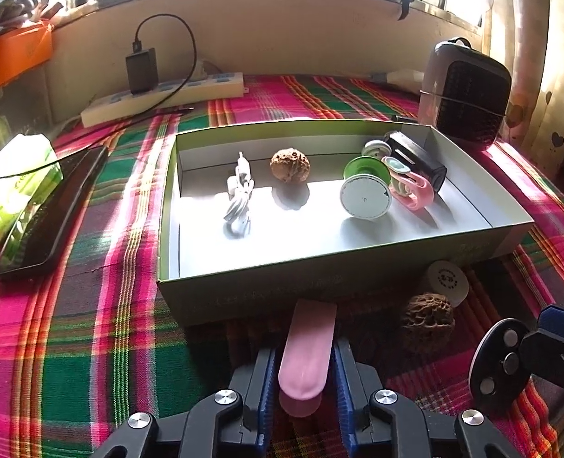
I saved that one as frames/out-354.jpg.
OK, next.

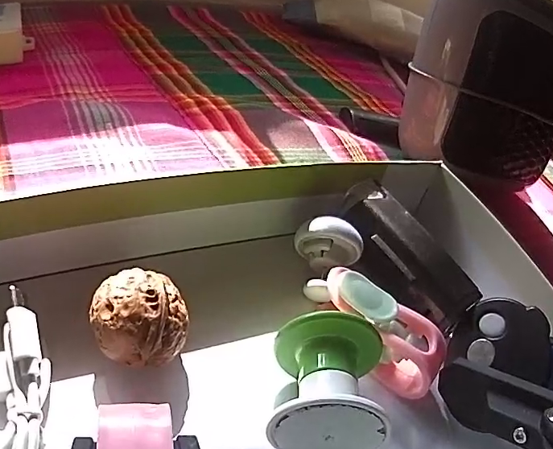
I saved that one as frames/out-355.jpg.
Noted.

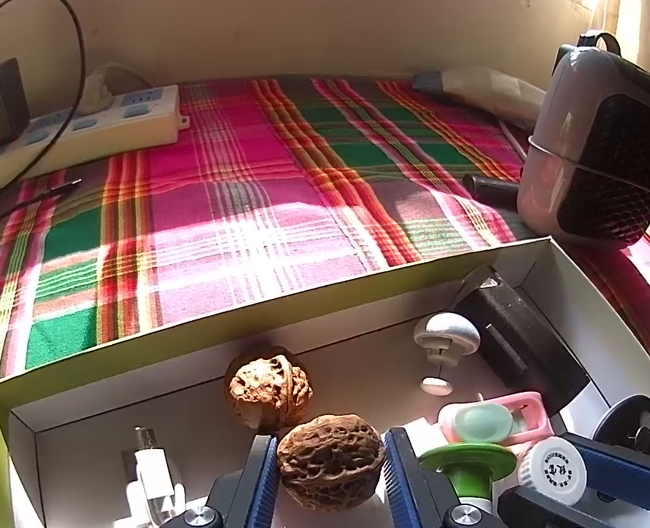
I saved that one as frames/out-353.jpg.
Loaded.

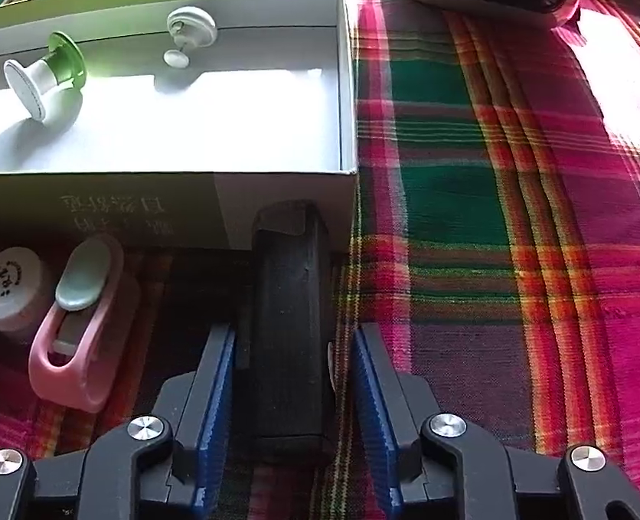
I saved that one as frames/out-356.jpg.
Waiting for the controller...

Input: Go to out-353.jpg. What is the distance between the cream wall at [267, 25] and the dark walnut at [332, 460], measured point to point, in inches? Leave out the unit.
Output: 16.2
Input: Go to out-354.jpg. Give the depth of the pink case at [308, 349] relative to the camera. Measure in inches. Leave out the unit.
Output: 3.9
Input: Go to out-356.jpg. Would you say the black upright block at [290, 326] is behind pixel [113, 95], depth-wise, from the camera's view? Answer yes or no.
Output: No
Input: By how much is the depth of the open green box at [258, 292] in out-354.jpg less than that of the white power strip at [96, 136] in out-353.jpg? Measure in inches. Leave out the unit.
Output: 4.9
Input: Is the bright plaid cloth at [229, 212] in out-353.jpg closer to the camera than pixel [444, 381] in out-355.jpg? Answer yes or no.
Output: No
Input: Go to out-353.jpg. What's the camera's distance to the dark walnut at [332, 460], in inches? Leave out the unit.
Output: 3.8
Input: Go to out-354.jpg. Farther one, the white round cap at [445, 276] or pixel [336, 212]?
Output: pixel [336, 212]
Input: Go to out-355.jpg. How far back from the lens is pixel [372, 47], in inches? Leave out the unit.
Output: 18.4
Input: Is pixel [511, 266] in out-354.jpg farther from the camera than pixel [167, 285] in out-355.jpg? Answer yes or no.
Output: Yes
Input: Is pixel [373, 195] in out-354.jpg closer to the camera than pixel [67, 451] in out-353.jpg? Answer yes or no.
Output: No
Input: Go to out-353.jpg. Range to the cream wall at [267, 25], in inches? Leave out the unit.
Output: 14.3
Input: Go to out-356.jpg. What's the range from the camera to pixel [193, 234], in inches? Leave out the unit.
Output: 5.7
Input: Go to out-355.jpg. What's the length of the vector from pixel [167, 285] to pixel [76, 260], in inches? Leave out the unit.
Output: 1.5
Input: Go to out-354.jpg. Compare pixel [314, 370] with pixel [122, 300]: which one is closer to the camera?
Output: pixel [314, 370]
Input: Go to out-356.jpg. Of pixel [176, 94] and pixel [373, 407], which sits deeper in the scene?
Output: pixel [176, 94]
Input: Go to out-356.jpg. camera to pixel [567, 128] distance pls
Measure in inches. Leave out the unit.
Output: 7.5
